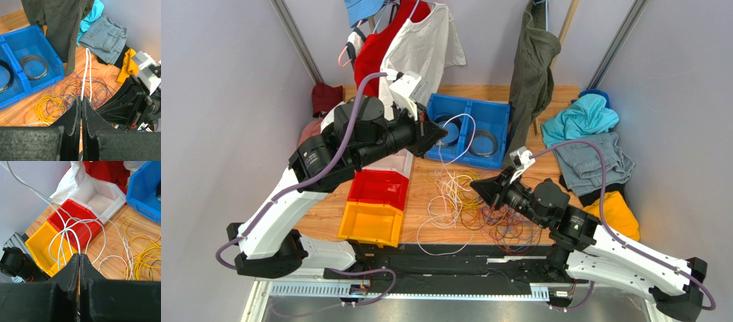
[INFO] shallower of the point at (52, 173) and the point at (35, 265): the point at (35, 265)
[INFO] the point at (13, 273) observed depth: 46.8 centimetres
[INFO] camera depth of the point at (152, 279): 35.1 centimetres
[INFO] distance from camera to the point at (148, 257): 38.2 centimetres
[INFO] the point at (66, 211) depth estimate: 57.7 centimetres
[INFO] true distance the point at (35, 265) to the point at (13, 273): 10.2 centimetres
